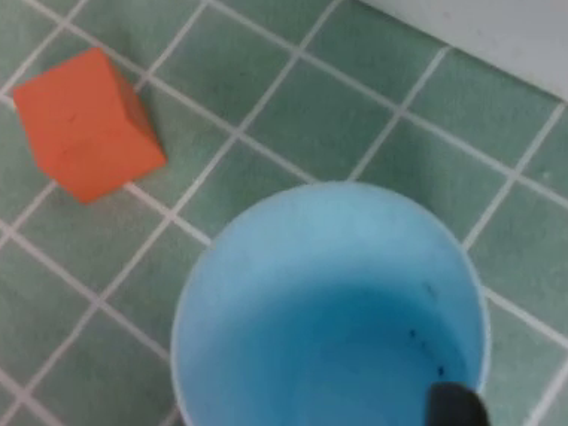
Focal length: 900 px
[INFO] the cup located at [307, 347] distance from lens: 32 cm
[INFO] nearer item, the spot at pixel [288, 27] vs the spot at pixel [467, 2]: The spot at pixel [467, 2]
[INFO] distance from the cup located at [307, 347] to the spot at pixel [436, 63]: 13 cm
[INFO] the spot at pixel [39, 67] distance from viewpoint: 40 cm
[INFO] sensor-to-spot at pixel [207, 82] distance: 38 cm
